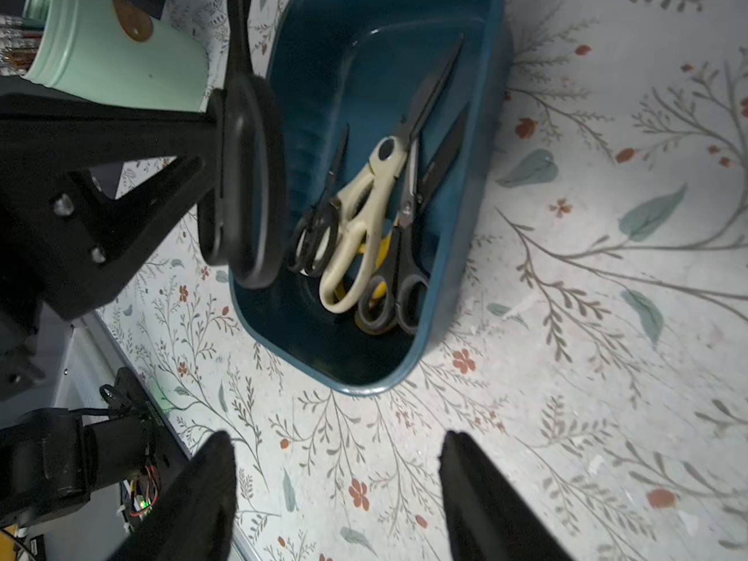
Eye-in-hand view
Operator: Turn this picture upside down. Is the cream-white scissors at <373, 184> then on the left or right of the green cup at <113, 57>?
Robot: Left
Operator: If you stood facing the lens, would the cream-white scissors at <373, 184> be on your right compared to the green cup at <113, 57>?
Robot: No
